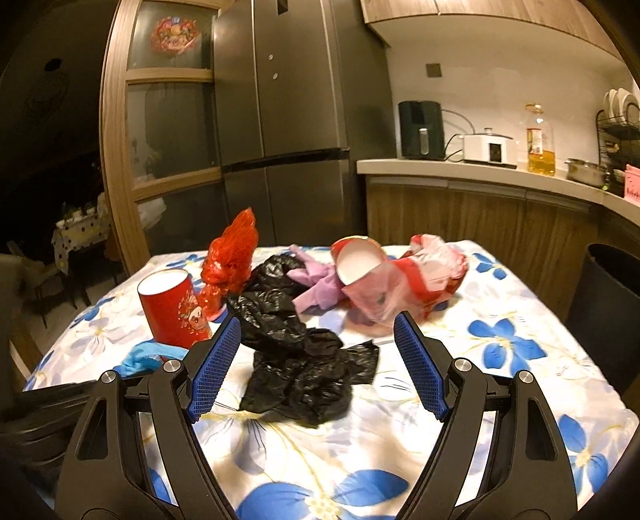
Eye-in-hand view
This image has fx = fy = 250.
Tell me how far into the scene the crumpled black plastic bag at (x=296, y=360) sits, measured from the camera. In millimetres, please. Number only. -> 148
How far apart are the fridge at (x=280, y=120) and the blue bag at (x=144, y=354) in real space, point to point in millimetres? Number only. -> 924
From this vantage point, how far off is pixel (x=290, y=276) in millimetres? Number only. -> 247
need distance the kitchen counter at (x=480, y=172) to the purple wrapper at (x=316, y=280)
In millimetres, please. Number only. -> 712
Depth check: which is nearer the camera, the kitchen counter at (x=480, y=172) or the purple wrapper at (x=316, y=280)? -> purple wrapper
What depth would a depth sensor at the camera report for the pink-and-red plastic bag at (x=416, y=280) in millimetres? Number only. -> 206
Who's farther from the camera here, the fridge at (x=280, y=120) or pixel (x=183, y=223)? -> pixel (x=183, y=223)
Determine whether the tipped red cup at (x=358, y=260) is positioned farther from the camera than pixel (x=185, y=165). Answer yes or no. -> no
